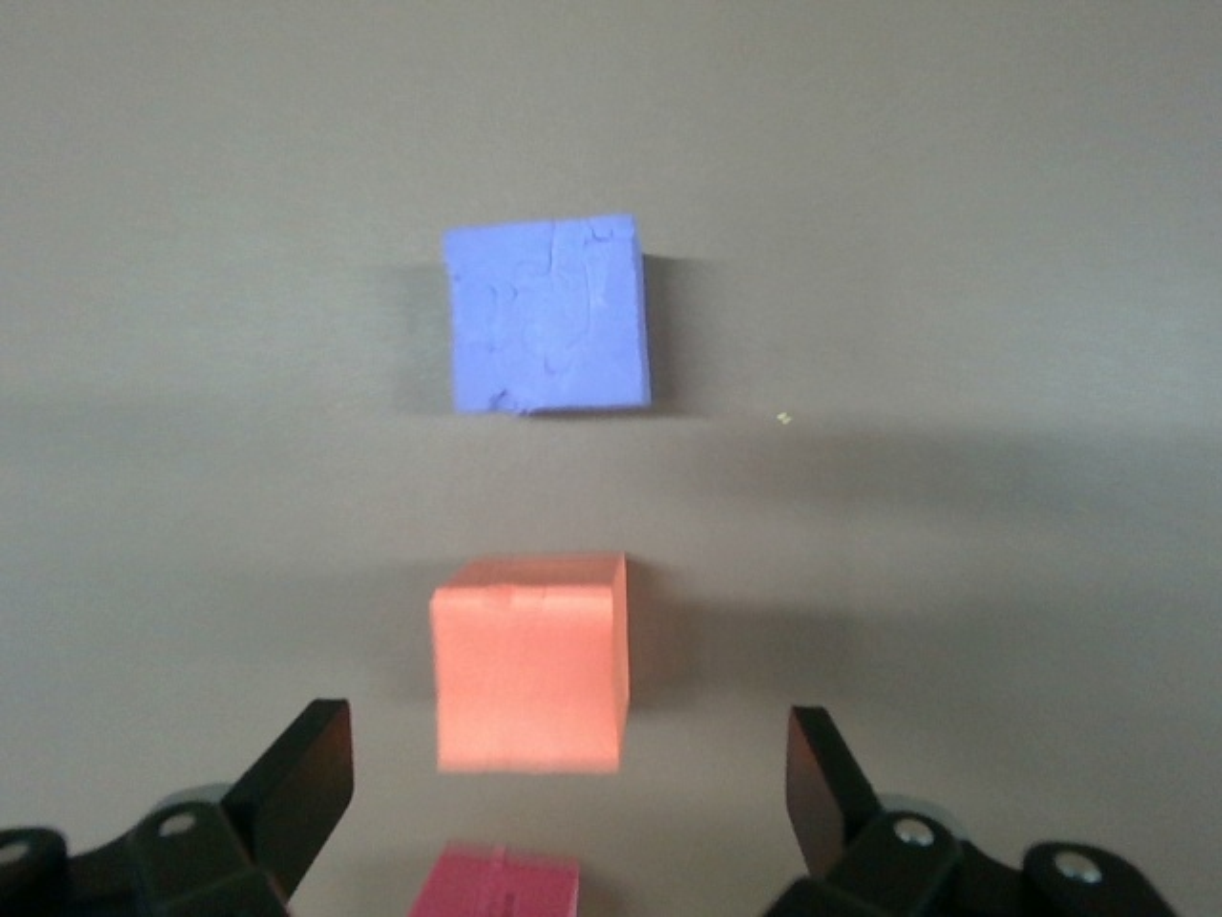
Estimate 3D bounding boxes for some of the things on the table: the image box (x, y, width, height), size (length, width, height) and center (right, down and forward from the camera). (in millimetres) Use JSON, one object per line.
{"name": "orange cube", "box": [432, 554, 198, 218], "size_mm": [64, 64, 59], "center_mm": [-25, 70, 274]}

